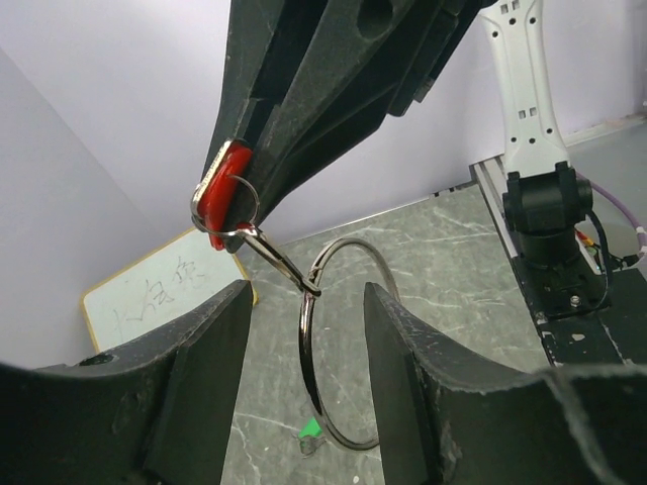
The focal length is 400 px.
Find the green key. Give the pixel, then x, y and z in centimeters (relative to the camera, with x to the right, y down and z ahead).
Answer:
(310, 429), at (-1.4, 22.8, 48.6)

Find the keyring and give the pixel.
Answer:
(306, 364)

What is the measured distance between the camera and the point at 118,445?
0.060 metres

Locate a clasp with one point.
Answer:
[278, 258]

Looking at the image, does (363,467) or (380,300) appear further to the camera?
(363,467)

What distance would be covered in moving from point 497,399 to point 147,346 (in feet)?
0.235

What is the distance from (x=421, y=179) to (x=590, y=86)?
0.316 m

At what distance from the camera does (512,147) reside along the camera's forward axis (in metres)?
0.425

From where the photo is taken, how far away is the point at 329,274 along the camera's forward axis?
708 millimetres

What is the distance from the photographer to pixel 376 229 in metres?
0.748

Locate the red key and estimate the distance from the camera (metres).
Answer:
[220, 202], 0.109 metres

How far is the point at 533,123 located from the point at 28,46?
83.6 centimetres

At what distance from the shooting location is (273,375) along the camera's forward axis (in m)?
0.584

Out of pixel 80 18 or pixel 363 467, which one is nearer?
pixel 363 467

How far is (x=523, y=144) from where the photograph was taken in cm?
41.7

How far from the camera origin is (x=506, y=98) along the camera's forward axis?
40.9 centimetres

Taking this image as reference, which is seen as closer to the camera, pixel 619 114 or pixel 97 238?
pixel 619 114

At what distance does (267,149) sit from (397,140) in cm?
67.9

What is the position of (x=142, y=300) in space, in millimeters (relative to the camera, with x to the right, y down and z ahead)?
(-336, 103, 733)

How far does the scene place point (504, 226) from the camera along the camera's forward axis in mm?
605

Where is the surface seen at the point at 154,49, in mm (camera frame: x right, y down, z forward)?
(-294, -343, 685)
